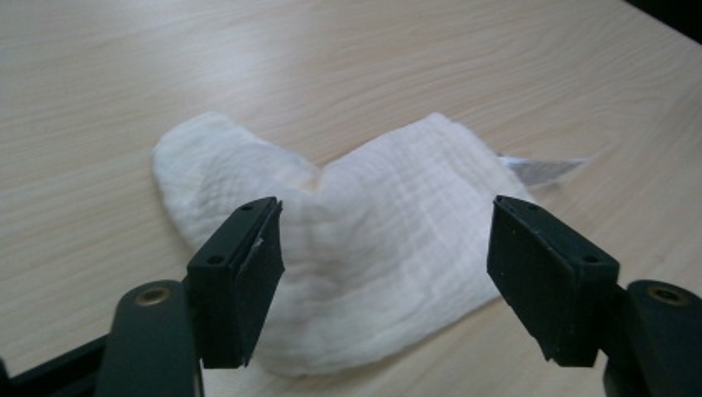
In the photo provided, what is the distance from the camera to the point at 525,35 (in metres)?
0.387

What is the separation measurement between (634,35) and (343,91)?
1.351 feet

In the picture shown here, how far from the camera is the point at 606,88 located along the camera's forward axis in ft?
1.160

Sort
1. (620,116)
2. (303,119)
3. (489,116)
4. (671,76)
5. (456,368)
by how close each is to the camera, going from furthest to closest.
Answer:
(671,76)
(620,116)
(489,116)
(303,119)
(456,368)

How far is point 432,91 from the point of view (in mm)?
297

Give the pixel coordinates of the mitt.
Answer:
[365,240]

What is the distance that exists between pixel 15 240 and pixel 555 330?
22.2 cm

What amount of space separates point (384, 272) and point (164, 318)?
11.3 centimetres

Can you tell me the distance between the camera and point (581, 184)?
26.5 centimetres

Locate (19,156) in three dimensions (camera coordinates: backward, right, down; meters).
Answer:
(-0.194, -0.181, -0.023)

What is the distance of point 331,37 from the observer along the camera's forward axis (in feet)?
1.035

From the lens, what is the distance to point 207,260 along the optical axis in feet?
0.230

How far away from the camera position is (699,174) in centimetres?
29.9

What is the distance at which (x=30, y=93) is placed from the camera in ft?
0.722

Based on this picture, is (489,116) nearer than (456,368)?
No

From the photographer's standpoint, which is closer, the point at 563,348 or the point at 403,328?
the point at 563,348

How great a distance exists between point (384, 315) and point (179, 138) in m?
0.154

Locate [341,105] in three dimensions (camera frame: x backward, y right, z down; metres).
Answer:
(-0.266, -0.007, -0.069)
